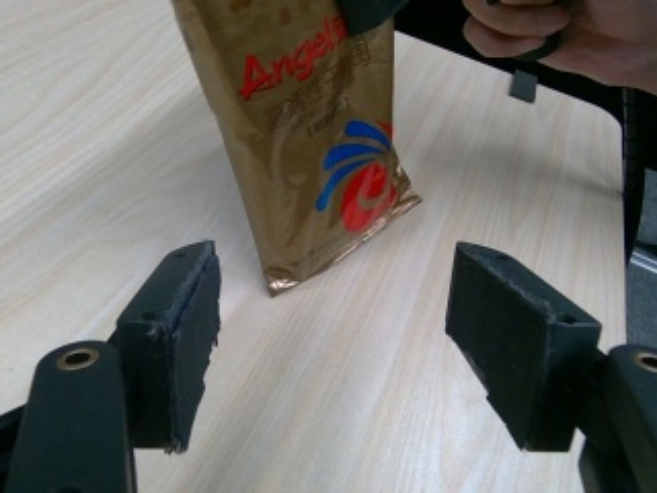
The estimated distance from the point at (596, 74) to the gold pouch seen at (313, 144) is seventeen centimetres.
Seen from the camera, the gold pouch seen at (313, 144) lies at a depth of eighteen centimetres.
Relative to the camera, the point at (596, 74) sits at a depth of twenty-five centimetres.
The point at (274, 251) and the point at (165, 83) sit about eighteen centimetres from each other.
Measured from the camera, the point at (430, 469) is eighteen centimetres away.
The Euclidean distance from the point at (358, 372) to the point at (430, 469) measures five centimetres.
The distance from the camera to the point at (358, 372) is twenty centimetres.
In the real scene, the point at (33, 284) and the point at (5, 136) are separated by eleven centimetres, point to point.
